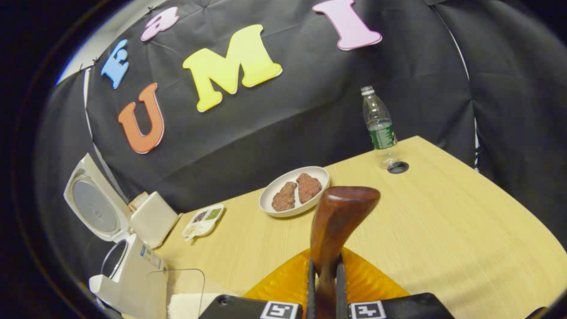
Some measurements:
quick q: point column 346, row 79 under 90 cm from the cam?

yes

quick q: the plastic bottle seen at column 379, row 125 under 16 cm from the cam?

no

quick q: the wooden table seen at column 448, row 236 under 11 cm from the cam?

no

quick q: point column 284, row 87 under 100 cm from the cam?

yes

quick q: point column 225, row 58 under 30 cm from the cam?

no

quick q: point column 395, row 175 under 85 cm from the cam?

yes

